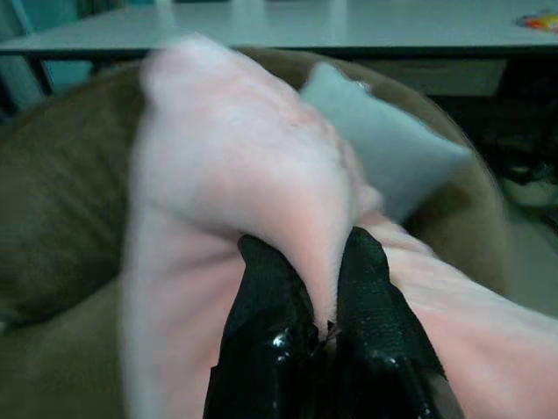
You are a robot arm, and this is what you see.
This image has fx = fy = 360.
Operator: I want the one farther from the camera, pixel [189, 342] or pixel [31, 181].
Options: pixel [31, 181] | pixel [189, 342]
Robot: pixel [31, 181]
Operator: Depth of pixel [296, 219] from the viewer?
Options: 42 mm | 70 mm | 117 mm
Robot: 70 mm
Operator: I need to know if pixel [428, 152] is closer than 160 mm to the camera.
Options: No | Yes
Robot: No
